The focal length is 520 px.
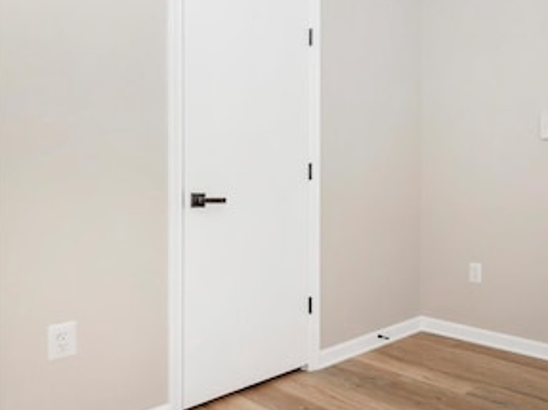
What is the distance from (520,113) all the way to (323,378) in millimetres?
1916

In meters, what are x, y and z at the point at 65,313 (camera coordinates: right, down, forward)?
(-0.74, 0.39, 2.14)

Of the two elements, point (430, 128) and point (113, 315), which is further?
point (430, 128)

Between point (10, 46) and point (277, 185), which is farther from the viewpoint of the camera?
point (277, 185)

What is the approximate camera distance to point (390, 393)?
253cm

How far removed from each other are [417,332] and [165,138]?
85.9 inches

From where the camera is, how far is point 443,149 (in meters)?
3.37

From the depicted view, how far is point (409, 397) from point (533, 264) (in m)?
1.15

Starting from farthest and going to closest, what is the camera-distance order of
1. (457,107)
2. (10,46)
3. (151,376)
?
(457,107) → (151,376) → (10,46)

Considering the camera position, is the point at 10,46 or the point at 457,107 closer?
the point at 10,46

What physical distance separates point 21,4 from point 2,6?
6 centimetres

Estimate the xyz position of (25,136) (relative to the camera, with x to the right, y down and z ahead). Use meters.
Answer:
(-0.84, -0.25, 2.01)

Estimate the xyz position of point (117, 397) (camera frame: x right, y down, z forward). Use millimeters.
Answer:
(-587, 757, 2277)

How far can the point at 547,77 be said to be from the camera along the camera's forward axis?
2.75 meters

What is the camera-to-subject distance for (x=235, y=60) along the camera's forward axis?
8.35ft

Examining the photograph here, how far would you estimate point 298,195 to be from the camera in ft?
9.41

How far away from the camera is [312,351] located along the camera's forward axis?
9.61ft

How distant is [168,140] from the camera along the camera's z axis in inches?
92.2

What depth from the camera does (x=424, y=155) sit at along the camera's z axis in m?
3.50

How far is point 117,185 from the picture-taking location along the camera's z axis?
87.3 inches

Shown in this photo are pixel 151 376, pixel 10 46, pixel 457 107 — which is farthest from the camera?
pixel 457 107

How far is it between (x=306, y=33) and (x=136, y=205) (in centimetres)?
132

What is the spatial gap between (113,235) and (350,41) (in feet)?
5.75
